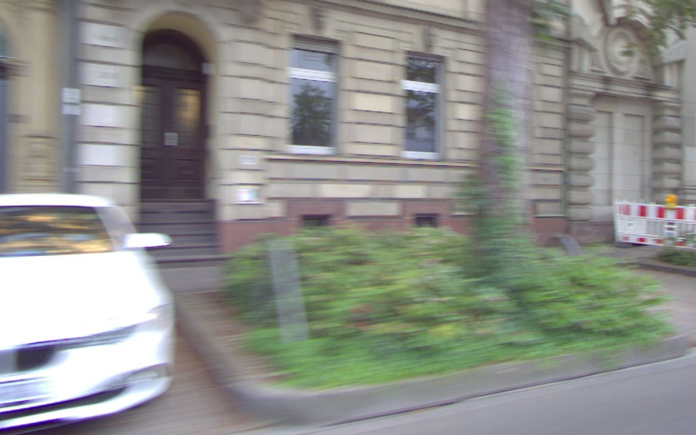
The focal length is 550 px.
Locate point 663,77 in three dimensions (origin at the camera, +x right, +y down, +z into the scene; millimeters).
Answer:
(8717, -3707, 14789)

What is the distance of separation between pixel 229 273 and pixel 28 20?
4.93 m

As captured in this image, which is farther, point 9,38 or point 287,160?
point 287,160

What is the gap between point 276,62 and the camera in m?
9.96

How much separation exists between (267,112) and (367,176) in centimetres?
235

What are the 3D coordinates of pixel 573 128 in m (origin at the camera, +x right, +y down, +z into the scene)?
(5.53, -2.10, 13.23)

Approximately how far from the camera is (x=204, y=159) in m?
10.8

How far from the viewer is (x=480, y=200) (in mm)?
5067

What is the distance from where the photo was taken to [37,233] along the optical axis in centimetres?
596

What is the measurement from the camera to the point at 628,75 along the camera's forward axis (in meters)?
14.7

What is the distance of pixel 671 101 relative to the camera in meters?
14.9

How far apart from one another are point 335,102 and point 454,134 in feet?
9.28

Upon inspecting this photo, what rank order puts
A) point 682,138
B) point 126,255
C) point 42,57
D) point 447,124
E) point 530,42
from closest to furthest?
point 126,255
point 530,42
point 42,57
point 447,124
point 682,138

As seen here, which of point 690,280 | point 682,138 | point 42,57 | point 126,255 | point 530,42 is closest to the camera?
point 126,255

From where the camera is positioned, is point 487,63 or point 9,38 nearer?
point 487,63

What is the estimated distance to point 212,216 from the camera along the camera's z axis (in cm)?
986

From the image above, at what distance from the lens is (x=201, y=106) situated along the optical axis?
1076 centimetres

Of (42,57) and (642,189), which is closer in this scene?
(42,57)

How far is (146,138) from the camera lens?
10554 millimetres

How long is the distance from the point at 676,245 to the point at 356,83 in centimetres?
696

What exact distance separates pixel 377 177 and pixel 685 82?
10075 mm

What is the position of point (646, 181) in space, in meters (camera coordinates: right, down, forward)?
(8.37, -0.96, 15.16)

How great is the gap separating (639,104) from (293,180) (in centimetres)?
1049
